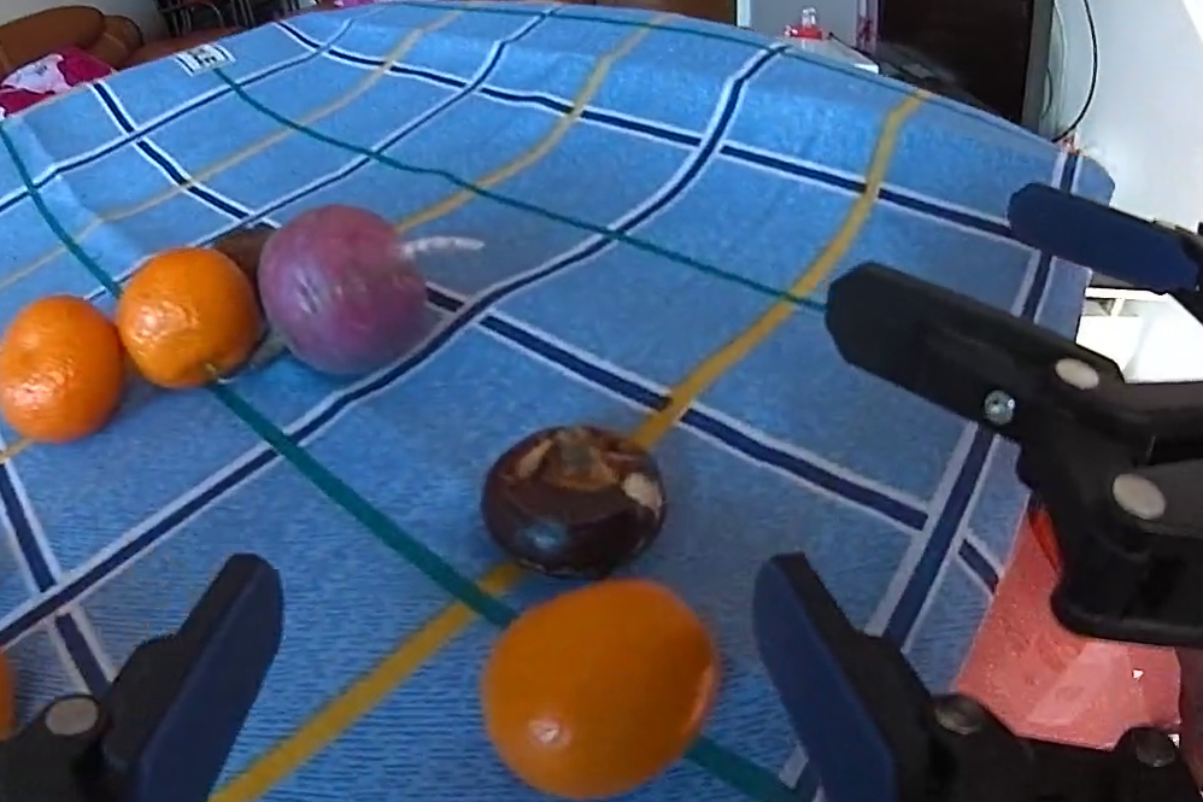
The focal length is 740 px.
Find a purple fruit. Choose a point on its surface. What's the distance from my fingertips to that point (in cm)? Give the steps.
Where the fingertips would meet: pixel (514, 564), depth ≈ 13.1 cm
Purple fruit: pixel (345, 290), depth ≈ 20.0 cm
Forward = object depth - fingertip depth = 20.0 - 13.1 = 6.9 cm
Right of the fingertips ≈ -4.7 cm
Down from the fingertips ≈ -5.7 cm
Straight-line distance = √(forward² + right² + down²) = √(6.9² + (-4.7)² + (-5.7)²) = 10.1 cm
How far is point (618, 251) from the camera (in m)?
0.276
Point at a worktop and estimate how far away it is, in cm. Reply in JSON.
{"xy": [657, 151], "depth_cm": 32.9}
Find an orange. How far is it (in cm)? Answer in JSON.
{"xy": [598, 684], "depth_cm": 10.5}
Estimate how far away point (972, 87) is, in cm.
122.6
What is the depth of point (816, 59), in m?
0.327
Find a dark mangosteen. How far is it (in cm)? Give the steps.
Position in the image: (575, 501)
Edge pixels: (484, 487), (664, 513)
Size in pixels = √((664 - 484)² + (513 - 487)²) = 182 px
Actual size ≈ 3.9 cm
Distance = focal length · actual size / size in pixels = 740 · 3.9 / 182 = 15.9 cm
